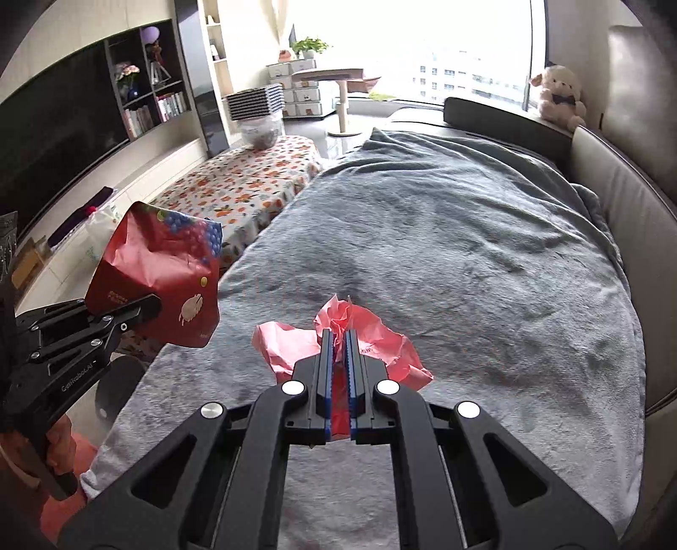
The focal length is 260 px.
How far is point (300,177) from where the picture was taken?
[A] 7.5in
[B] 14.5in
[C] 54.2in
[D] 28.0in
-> D
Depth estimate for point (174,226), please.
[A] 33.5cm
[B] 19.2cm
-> B
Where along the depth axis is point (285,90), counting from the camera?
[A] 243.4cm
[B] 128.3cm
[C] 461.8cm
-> A
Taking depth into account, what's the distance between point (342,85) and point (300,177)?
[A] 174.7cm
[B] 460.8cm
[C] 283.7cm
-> A
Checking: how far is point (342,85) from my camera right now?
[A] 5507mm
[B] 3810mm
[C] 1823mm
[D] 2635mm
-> C
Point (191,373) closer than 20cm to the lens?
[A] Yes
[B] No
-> B
